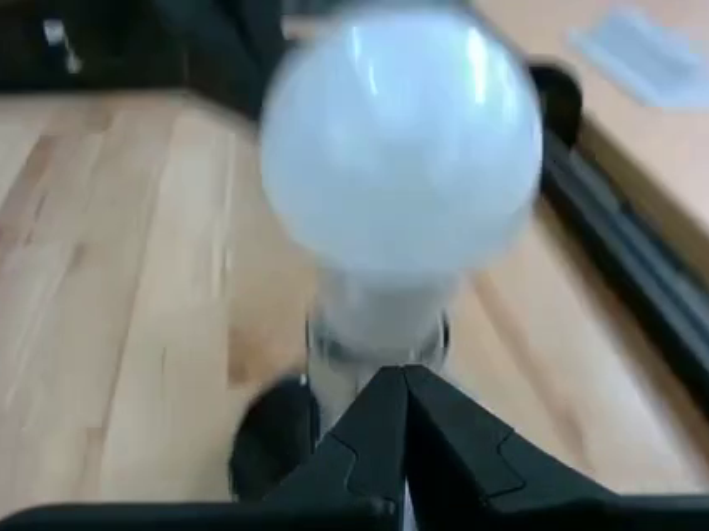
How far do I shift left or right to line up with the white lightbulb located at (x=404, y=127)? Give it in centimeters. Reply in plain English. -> 0.4 cm to the left, more or less.
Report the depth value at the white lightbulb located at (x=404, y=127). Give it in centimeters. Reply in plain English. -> I'd say 9.3 cm.
